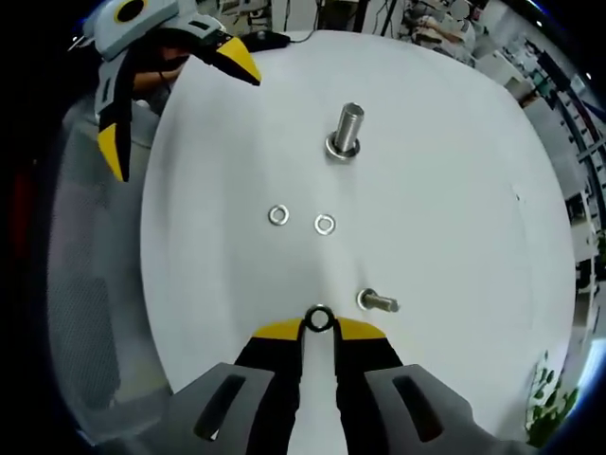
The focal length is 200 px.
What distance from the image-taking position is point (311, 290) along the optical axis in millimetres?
171

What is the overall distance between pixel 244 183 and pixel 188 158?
0.287 ft

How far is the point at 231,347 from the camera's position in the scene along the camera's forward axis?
6.12 inches

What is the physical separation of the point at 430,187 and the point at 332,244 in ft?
0.447

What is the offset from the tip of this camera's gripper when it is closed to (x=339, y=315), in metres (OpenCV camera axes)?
(0.022, 0.012, 0.041)

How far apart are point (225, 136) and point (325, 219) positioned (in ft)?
0.506

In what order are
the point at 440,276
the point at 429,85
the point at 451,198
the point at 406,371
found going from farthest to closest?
the point at 429,85 → the point at 451,198 → the point at 440,276 → the point at 406,371

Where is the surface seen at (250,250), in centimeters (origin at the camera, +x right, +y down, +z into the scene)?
(-5.4, 1.7, 17.7)

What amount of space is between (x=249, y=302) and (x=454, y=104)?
45.3 cm

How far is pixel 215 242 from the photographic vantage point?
177 mm

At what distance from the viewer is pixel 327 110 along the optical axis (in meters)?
0.218

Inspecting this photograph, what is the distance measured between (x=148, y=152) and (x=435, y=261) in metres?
0.406

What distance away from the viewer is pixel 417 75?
26.1 cm

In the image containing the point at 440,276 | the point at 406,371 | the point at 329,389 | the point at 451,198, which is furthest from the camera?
the point at 451,198

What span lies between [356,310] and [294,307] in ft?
0.184

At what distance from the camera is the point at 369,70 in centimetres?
24.9

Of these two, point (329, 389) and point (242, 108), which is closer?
point (329, 389)

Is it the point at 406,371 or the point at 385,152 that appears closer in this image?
the point at 406,371

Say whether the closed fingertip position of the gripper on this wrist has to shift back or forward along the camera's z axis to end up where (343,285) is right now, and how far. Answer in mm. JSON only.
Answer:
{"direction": "forward", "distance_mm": 48}

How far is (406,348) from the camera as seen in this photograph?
0.160 metres

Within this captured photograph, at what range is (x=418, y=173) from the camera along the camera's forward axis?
0.203 metres

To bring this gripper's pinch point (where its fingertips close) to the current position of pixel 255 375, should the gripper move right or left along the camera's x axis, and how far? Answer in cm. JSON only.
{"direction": "left", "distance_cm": 2.2}

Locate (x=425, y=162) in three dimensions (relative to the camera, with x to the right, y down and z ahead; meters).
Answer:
(0.142, -0.085, 0.208)

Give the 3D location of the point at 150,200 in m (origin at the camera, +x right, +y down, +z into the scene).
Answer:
(-0.193, -0.037, 0.184)

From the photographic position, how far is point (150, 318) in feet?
0.508

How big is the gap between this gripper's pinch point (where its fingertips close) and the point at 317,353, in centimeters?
5.8
